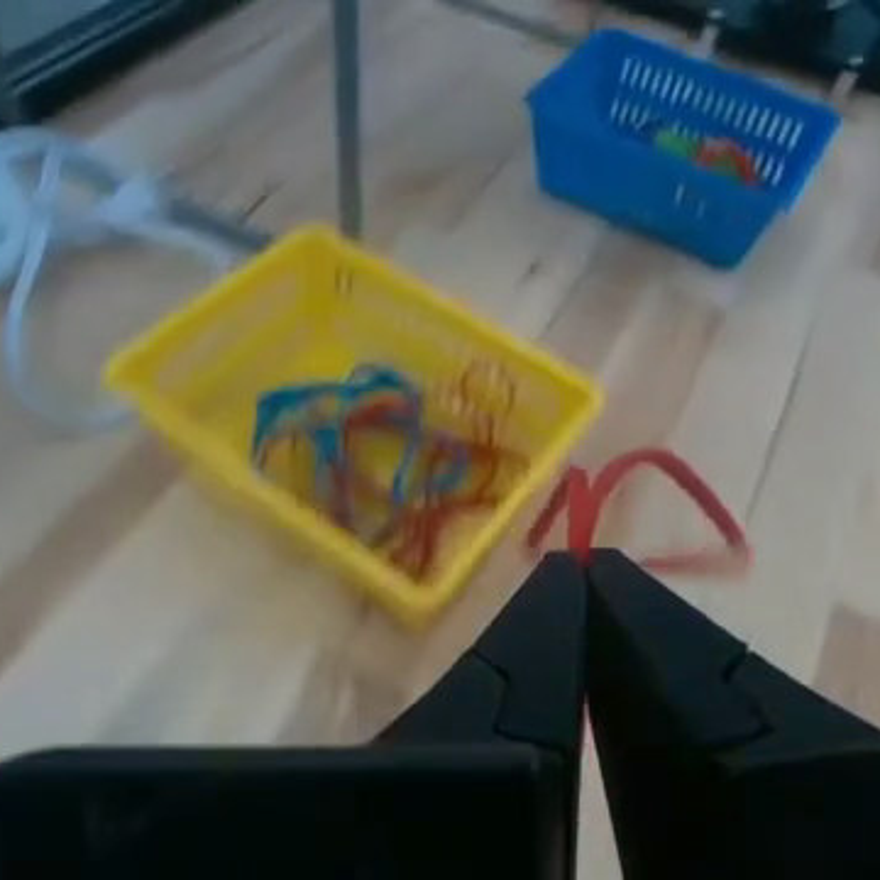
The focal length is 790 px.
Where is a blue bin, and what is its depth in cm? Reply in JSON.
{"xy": [627, 86], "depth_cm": 49.9}
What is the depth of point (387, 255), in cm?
42.1
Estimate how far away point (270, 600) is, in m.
0.298
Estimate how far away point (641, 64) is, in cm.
48.8
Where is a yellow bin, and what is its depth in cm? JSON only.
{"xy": [319, 309], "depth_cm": 36.2}
